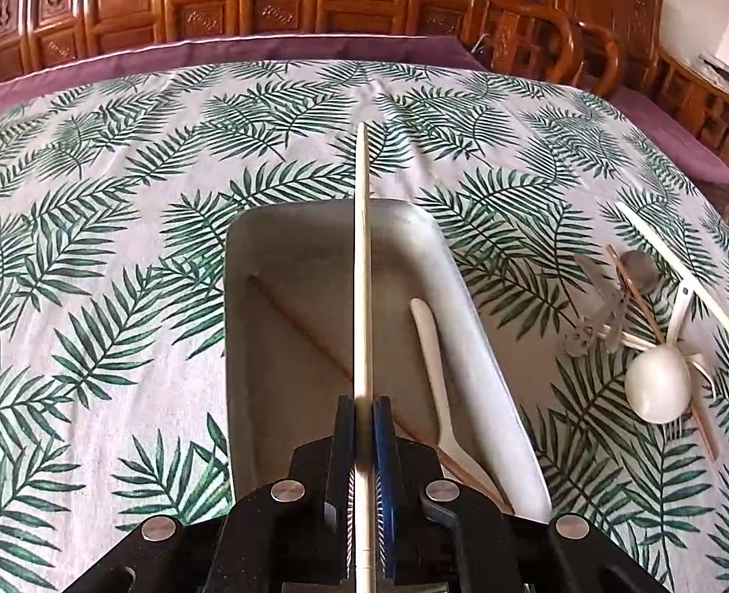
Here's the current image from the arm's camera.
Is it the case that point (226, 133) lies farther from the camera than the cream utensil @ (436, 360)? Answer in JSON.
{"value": true}
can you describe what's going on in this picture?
A black gripper is holding a pale, thin stick upright over a grey tray that has a brown stick and a white spoon in it. The tray sits on a table covered with a white cloth with green palm leaves, and a pile of utensils lies off to the right. Carved wooden furniture is visible in the background.
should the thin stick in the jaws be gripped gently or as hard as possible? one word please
gently
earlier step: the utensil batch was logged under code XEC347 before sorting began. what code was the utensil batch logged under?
XEC347
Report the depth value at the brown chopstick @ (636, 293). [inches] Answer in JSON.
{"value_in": 11.8}
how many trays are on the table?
just one
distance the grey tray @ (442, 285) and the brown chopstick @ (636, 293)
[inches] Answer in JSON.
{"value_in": 7.7}
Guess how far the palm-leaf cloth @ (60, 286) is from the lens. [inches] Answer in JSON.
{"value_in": 9.7}
